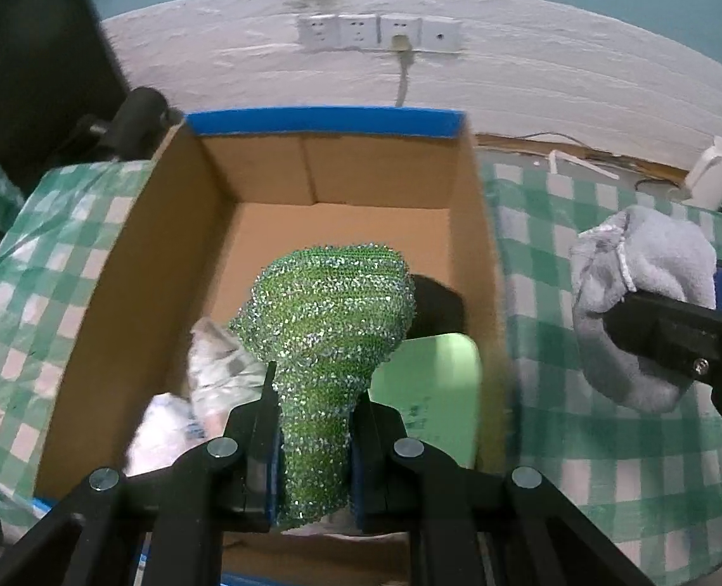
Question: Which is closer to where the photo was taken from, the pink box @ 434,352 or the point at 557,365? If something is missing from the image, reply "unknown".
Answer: unknown

Question: Any open cardboard box in view? Answer yes or no.
Answer: yes

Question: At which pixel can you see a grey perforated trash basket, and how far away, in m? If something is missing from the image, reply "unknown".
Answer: unknown

Question: Find a sparkly green scrubber. Give the pixel, then the depth in m. If something is missing from the image, reply "unknown".
Answer: 333,327, 0.112 m

